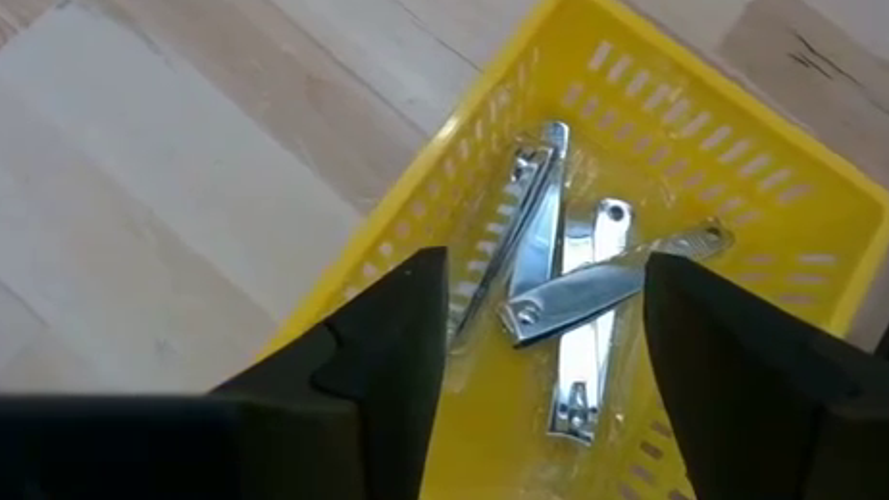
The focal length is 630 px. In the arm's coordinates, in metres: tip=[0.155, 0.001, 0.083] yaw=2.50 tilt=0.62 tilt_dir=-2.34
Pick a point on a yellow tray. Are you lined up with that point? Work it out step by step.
Yellow tray: at (591, 72)
Spot straight below the gripper: (494, 296)
Offset right in the picture ≈ 0.027 m
Offset up in the picture ≈ 0.065 m
Picture right, in the arm's axes = (cos(yaw), sin(yaw)) = (cos(2.50), sin(2.50)) = (-0.801, 0.598)
Picture up, in the arm's axes = (-sin(yaw), cos(yaw)) = (-0.598, -0.801)
Move = offset right * picture right + offset up * picture up = 0.027 * (-0.801, 0.598) + 0.065 * (-0.598, -0.801) = (-0.060, -0.036) m
Target = tip + move = (0.155, 0.001) + (-0.060, -0.036) = (0.095, -0.035) m
Distance to move = sqrt((-0.060)^2 + (-0.036)^2) = 0.070 m
Lined up (within 0.02 m)? 0.070 >= 0.02, so no
